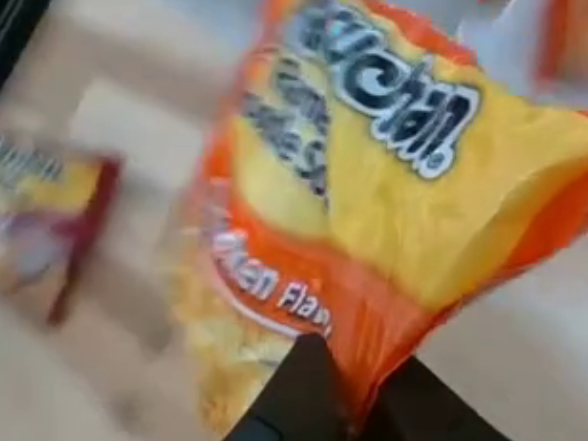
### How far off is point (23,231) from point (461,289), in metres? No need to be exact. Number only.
0.36

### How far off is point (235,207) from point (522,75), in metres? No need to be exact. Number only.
0.20

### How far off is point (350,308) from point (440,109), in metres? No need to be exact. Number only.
0.03

